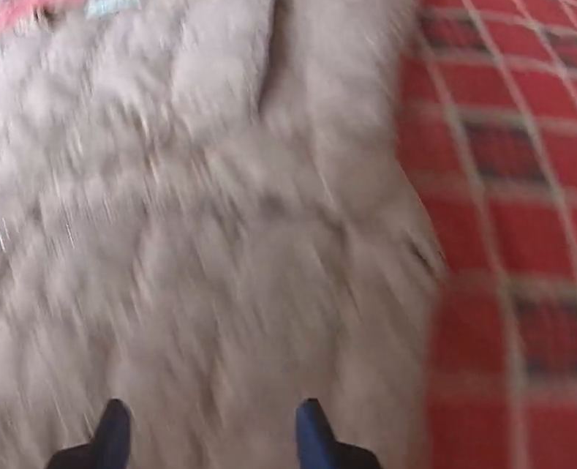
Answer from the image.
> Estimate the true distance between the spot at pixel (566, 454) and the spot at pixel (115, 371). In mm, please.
221
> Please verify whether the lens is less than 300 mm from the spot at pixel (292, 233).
yes
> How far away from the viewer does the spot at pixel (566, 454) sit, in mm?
158
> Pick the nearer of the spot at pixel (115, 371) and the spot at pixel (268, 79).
spot at pixel (115, 371)
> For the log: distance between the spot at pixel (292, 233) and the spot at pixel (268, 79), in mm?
101
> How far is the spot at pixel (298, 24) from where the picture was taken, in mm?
265
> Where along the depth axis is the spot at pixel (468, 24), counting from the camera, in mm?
286
